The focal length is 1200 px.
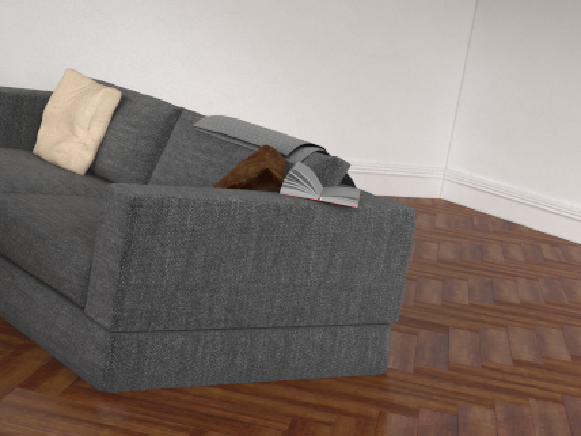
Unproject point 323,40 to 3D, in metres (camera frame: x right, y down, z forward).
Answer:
(0.24, -1.27, 8.54)

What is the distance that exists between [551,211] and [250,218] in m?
5.08

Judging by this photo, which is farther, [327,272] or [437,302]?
[437,302]

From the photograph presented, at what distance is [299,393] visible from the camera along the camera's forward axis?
4203 millimetres

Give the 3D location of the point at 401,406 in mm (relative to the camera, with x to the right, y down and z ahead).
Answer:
(384, 655, 4253)

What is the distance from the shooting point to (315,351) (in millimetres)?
4368

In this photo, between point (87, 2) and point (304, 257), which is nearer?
point (304, 257)

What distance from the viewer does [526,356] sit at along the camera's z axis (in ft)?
17.1

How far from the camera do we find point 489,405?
14.6 feet

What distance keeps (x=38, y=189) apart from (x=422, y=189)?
4.87 metres

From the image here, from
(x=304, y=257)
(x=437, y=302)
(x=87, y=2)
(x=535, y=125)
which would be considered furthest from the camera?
(x=535, y=125)

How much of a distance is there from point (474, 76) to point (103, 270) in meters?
6.00

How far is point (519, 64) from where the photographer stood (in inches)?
355

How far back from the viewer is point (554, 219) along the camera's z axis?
8.70 m

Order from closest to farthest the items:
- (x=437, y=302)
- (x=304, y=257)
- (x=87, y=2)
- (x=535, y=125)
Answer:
1. (x=304, y=257)
2. (x=437, y=302)
3. (x=87, y=2)
4. (x=535, y=125)

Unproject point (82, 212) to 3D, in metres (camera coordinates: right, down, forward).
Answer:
(-0.80, -0.02, 4.62)

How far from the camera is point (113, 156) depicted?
549 cm

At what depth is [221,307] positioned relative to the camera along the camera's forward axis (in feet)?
13.3

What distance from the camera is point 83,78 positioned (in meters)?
5.76

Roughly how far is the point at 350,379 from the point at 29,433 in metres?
1.42

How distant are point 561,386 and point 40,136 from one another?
271 cm

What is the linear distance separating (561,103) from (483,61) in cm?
84

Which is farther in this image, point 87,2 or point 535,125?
point 535,125
